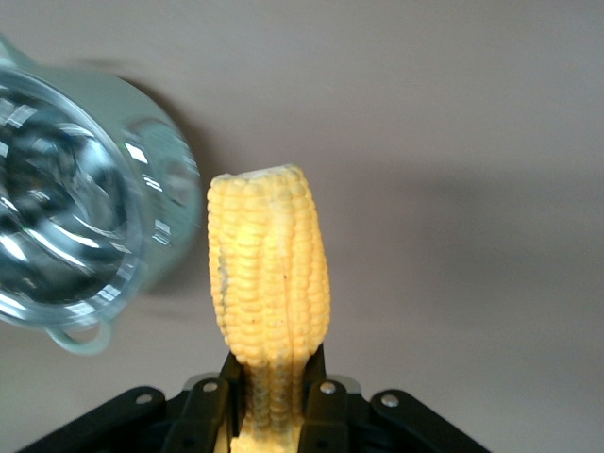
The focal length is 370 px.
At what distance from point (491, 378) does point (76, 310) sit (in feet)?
1.598

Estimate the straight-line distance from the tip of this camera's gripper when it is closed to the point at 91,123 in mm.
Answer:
239

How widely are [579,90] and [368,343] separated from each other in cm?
35.9

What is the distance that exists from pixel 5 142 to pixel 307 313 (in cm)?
35.6

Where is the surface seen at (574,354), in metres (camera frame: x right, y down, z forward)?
(0.330, 0.155, 0.442)

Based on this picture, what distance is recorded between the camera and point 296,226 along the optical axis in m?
0.122

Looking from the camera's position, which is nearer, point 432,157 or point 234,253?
point 234,253

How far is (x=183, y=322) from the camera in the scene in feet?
1.631

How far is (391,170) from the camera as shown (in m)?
0.399

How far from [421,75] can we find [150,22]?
28.7 centimetres

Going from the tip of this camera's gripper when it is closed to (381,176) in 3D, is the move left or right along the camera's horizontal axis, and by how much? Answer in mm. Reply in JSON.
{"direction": "right", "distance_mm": 96}

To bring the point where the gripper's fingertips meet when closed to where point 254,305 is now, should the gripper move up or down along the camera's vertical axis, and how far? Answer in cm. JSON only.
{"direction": "up", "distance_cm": 3.4}

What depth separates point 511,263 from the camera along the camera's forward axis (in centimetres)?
41.5

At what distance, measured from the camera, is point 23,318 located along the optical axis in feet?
1.141

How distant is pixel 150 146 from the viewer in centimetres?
32.4

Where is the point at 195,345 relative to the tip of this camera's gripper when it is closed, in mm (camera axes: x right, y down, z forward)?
(-140, 105, 343)

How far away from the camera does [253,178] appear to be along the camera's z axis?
12.2cm

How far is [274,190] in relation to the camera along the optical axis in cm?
12.0

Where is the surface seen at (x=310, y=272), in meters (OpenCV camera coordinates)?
(0.002, 0.015, 0.127)

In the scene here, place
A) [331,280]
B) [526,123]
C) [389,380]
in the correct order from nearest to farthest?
[526,123], [331,280], [389,380]

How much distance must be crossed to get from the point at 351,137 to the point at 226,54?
15.8 cm

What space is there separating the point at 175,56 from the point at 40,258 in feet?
0.819

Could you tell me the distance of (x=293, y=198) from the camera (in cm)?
12.2

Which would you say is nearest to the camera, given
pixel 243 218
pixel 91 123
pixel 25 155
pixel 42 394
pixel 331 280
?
pixel 243 218

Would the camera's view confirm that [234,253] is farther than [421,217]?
No

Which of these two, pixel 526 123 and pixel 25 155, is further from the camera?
pixel 526 123

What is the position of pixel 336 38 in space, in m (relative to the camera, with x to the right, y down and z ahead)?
(0.032, -0.190, 0.364)
